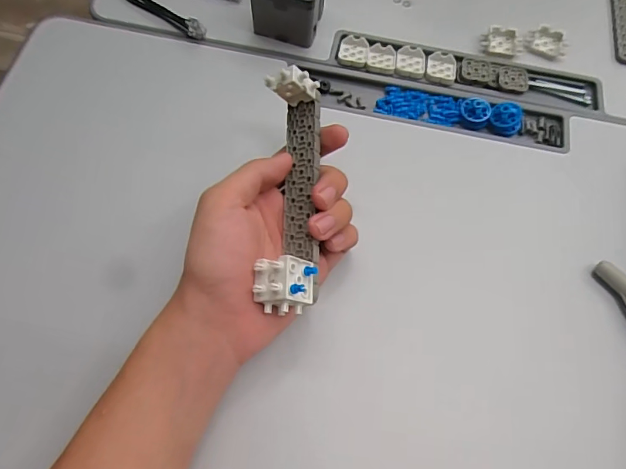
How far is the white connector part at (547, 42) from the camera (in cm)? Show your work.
Endpoints: (525, 43), (565, 44)
Physical size ≈ 3.7 cm
Size in pixels = sqrt((565 - 525)^2 + (44 - 43)^2) = 40 px
Focal length ≈ 450 px
Distance = focal length * physical size / size in pixels = 450 * 3.7 / 40 = 41.6 cm
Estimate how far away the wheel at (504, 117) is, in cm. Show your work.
Endpoints: (506, 102), (506, 137)
Physical size ≈ 2.9 cm
Size in pixels = 137 - 102 = 35 px
Distance = focal length * physical size / size in pixels = 450 * 2.9 / 35 = 37.3 cm
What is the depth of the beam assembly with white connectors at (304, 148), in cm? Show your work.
Endpoints: (289, 65), (286, 314)
Physical size ≈ 15.6 cm
Size in pixels = sqrt((289 - 286)^2 + (314 - 65)^2) = 249 px
Distance = focal length * physical size / size in pixels = 450 * 15.6 / 249 = 28.2 cm
